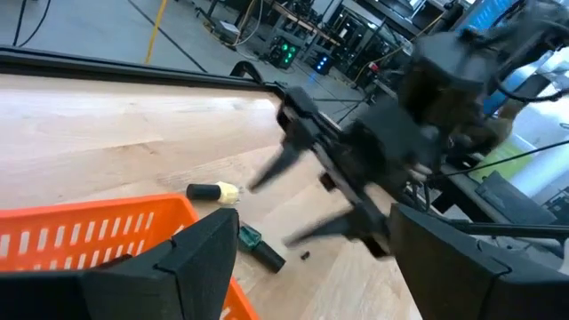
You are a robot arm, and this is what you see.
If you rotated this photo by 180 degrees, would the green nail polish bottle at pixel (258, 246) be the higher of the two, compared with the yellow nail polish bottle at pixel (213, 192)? yes
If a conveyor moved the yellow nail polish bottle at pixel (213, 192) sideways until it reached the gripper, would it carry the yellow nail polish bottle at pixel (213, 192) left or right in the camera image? right
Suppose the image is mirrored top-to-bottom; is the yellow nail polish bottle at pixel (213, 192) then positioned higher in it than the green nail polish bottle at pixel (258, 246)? no
